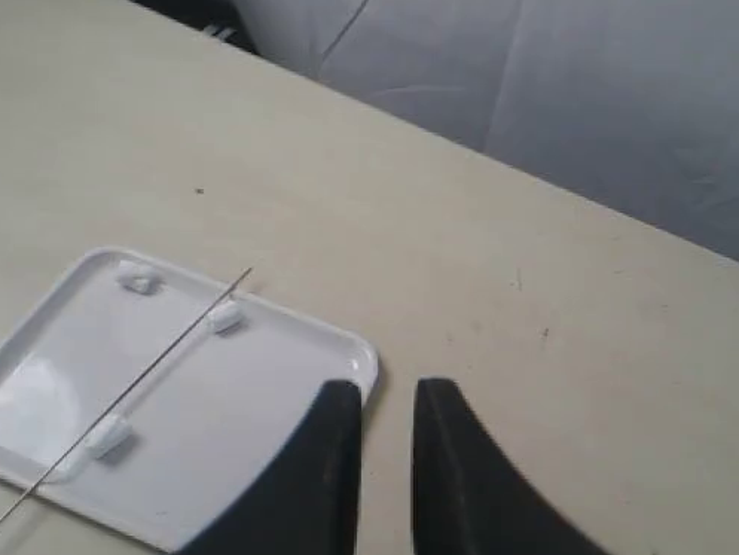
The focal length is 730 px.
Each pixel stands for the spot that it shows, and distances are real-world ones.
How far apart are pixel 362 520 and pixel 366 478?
0.097ft

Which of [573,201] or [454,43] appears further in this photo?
[454,43]

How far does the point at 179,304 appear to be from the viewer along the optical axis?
1.987 feet

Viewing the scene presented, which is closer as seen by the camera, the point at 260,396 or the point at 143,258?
the point at 260,396

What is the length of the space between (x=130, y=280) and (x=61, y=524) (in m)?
0.199

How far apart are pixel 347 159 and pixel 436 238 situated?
5.29 inches

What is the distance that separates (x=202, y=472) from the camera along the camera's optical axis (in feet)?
1.695

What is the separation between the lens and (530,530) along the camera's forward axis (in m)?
0.076

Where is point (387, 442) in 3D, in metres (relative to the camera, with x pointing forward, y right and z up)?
(0.546, 0.013, -0.121)

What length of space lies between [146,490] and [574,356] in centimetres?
34.5

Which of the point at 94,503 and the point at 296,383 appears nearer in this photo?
the point at 94,503

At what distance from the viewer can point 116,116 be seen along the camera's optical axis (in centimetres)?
75.4

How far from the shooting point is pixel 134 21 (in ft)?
2.856

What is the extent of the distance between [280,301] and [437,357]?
5.51 inches

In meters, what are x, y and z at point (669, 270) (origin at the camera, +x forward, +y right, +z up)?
(0.684, 0.282, 0.007)

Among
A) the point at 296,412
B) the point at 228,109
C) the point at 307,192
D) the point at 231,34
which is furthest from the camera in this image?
the point at 231,34

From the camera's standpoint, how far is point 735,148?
2.419 ft

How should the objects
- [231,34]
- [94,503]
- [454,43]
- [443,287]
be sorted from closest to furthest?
[94,503], [443,287], [454,43], [231,34]

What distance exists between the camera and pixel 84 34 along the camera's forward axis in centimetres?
84.3

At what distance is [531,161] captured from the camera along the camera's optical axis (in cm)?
89.1

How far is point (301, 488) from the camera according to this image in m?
0.085

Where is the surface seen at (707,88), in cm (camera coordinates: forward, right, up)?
(71.1, 33.4, 18.7)

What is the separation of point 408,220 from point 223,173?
186 mm
